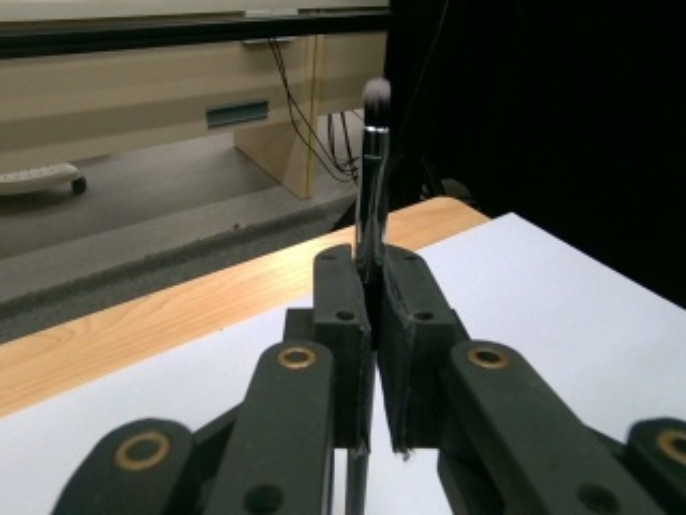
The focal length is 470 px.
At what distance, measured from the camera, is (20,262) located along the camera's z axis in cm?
135.6

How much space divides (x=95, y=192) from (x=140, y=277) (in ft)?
1.90

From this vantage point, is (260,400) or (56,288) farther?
(56,288)

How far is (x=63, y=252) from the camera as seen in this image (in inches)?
55.80

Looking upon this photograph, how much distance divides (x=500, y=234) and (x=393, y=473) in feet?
1.11

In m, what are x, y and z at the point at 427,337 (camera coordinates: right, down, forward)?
(0.014, 0.014, 0.079)

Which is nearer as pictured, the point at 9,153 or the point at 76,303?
the point at 9,153

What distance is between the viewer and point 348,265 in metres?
0.11

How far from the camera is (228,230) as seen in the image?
1.60 meters

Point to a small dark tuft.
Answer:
[376,104]

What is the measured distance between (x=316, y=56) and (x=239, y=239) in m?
0.65

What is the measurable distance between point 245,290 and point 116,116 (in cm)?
102.6

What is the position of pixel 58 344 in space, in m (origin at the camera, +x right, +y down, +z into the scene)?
(-0.243, 0.074, 0.383)

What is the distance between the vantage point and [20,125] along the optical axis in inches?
43.66

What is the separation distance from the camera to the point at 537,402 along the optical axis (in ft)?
0.20

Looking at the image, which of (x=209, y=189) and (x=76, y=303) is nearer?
(x=76, y=303)

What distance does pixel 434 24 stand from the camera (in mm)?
1287

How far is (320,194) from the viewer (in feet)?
6.10
